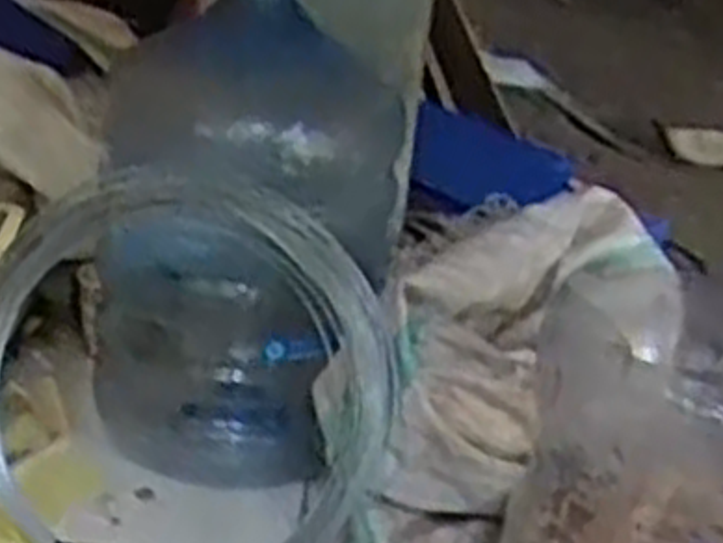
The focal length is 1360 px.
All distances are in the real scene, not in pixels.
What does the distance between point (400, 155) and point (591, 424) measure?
0.361 metres

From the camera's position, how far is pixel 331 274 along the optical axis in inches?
40.08

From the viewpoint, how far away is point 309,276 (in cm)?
102.7

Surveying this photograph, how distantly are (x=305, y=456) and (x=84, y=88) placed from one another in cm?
47.8

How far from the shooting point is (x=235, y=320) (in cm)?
111.1

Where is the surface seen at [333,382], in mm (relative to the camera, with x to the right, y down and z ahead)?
(-22, 86, 1052)

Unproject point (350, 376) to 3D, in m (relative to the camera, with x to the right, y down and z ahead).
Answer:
(-0.008, 0.079, 1.022)

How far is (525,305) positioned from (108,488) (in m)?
0.431

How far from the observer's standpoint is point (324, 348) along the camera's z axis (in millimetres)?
1058

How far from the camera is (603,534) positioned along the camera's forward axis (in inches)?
36.16

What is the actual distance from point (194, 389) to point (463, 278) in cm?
24.6

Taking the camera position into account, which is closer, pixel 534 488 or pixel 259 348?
pixel 534 488

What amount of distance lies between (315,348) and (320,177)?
14.0 cm

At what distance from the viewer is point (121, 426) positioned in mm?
1174

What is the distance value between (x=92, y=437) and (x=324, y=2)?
0.435 m

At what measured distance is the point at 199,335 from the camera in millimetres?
1138

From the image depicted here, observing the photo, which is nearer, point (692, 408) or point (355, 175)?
point (692, 408)

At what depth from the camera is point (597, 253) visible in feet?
4.721

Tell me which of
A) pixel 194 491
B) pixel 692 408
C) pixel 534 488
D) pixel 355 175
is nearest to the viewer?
pixel 692 408

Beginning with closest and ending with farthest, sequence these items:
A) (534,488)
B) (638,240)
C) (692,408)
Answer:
(692,408), (534,488), (638,240)

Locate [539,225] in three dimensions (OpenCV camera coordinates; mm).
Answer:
(165, -42, 1279)

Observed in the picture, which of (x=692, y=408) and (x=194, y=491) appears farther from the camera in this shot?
(x=194, y=491)

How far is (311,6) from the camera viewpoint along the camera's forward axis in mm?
1178
